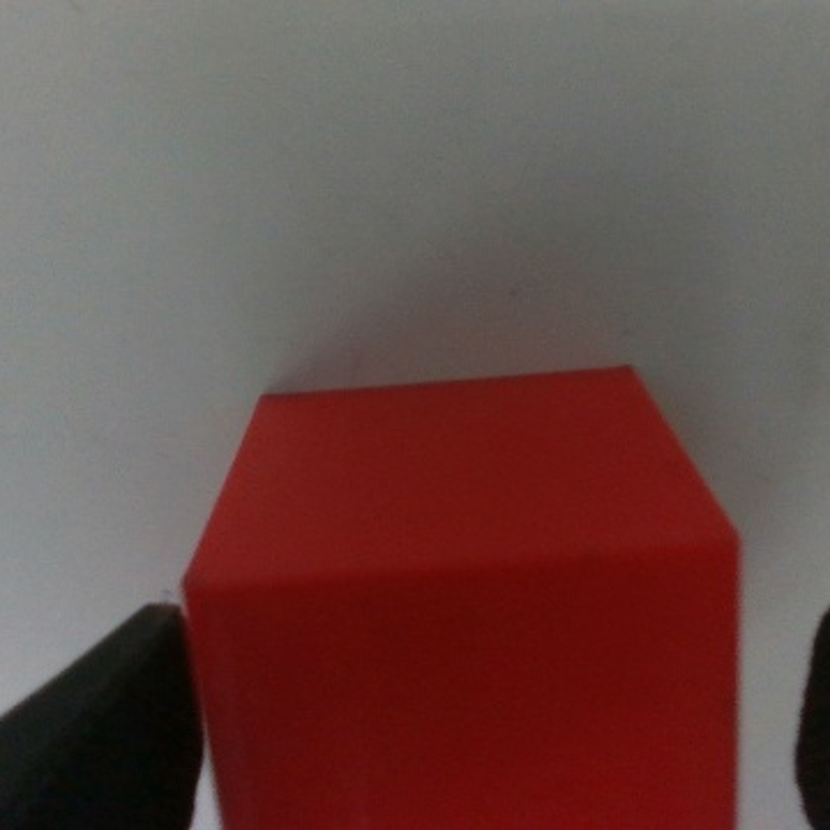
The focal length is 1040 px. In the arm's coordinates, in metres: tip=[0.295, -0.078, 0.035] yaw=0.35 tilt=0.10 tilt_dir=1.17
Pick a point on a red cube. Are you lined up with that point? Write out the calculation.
Red cube: at (462, 577)
Where the gripper would land: (494, 701)
Gap right in the image ≈ -0.006 m
Gap up in the image ≈ 0.025 m
Image right, in the arm's axes = (cos(yaw), sin(yaw)) = (cos(0.35), sin(0.35)) = (0.939, 0.343)
Image up, in the arm's axes = (-sin(yaw), cos(yaw)) = (-0.343, 0.939)
Move = gap right × image right + gap up × image up = -0.006 × (0.939, 0.343) + 0.025 × (-0.343, 0.939) = (-0.014, 0.021) m
New position = tip + move = (0.295, -0.078) + (-0.014, 0.021) = (0.281, -0.057) m
Length of the move = √((-0.014)² + 0.021²) = 0.025 m
Lined up (within 0.02 m)? 0.025 ≥ 0.02, so no
